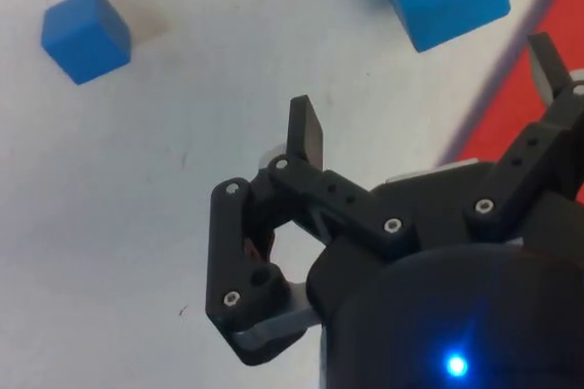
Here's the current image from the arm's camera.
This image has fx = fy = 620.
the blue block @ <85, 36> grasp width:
3.9 centimeters
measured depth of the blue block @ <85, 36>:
28.7 centimeters
